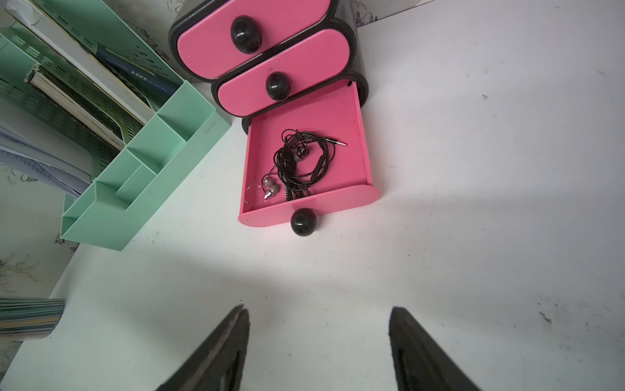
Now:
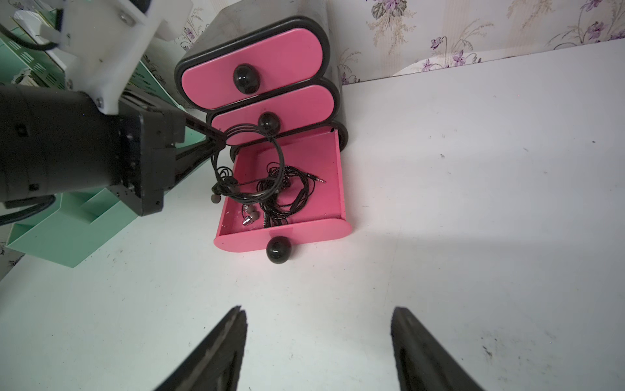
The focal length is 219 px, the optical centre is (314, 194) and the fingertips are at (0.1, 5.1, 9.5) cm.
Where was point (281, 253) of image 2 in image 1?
[306, 225]
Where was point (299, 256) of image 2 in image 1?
[326, 227]
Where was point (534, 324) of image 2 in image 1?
[607, 286]
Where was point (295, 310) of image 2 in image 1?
[326, 281]
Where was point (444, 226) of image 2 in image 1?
[488, 181]
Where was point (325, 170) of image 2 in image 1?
[345, 131]
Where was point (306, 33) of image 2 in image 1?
out of view
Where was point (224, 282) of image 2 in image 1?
[254, 257]
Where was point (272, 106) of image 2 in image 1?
[280, 63]
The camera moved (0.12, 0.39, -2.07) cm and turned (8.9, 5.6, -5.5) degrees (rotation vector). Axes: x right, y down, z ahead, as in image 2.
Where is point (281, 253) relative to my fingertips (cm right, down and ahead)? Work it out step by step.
In image 1: (306, 225)
Lens distortion: small
Corrected for the turn = (306, 225) rotated by (-8.9, -5.6, 5.5) degrees = (279, 259)
Parallax in y = 259 - 253 = 6 px, too small to triangulate
Depth by eye ≈ 25.8 cm
Right of the camera ≈ -3.9 cm
Down from the camera ≈ 6.4 cm
Offset = (right, down, depth) - fingertips = (-3.9, 6.4, 25.8) - (0.1, 5.1, 9.5) = (-4.0, 1.3, 16.3) cm
Is that point where the fingertips would close? no
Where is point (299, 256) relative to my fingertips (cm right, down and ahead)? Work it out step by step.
In image 1: (326, 227)
Lens distortion: small
Corrected for the turn = (326, 227) rotated by (-8.9, -5.6, 5.5) degrees = (300, 263)
Parallax in y = 263 - 256 = 7 px, too small to triangulate
Depth by eye ≈ 28.1 cm
Right of the camera ≈ -1.8 cm
Down from the camera ≈ 7.4 cm
Offset = (right, down, depth) - fingertips = (-1.8, 7.4, 28.1) - (0.1, 5.1, 9.5) = (-1.9, 2.3, 18.6) cm
Is that point where the fingertips would close? no
